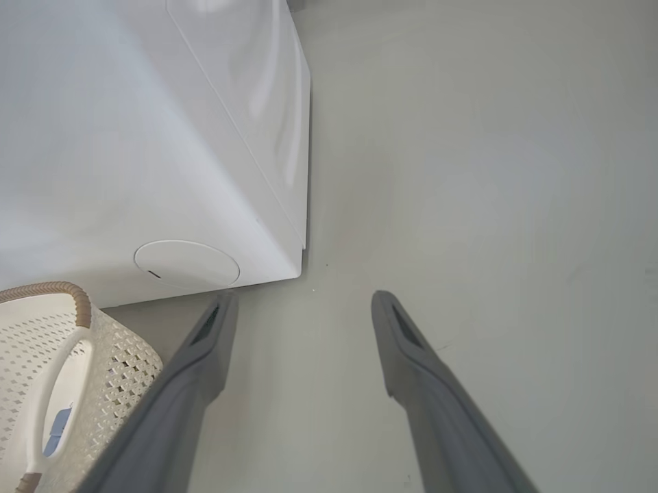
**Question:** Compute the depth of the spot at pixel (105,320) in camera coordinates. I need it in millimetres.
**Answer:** 295 mm

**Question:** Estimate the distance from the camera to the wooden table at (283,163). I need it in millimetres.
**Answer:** No wooden table visible

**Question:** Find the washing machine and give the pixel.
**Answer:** (95,137)

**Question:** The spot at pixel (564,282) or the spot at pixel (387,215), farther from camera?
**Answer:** The spot at pixel (387,215)

